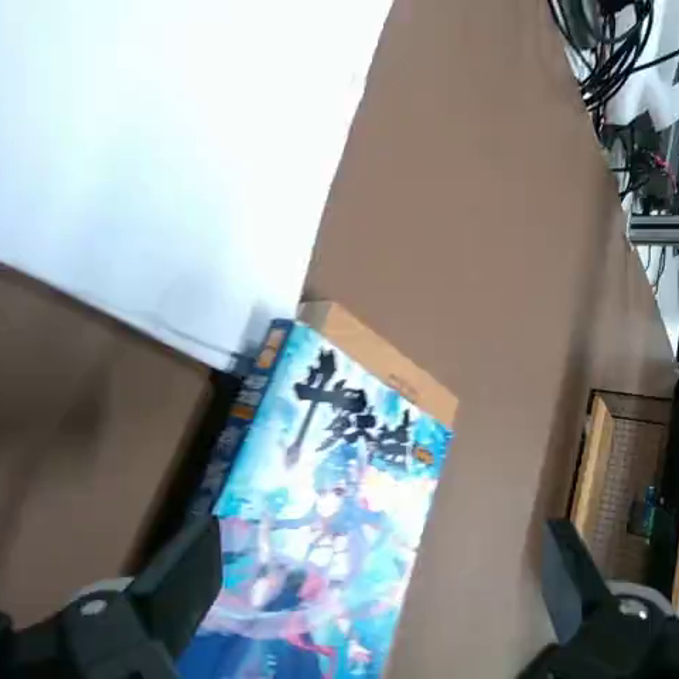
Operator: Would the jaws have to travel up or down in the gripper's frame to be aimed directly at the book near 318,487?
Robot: down
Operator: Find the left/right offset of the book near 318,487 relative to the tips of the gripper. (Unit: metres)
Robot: 0.036 m to the left
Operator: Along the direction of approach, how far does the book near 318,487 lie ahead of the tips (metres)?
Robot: about 0.090 m
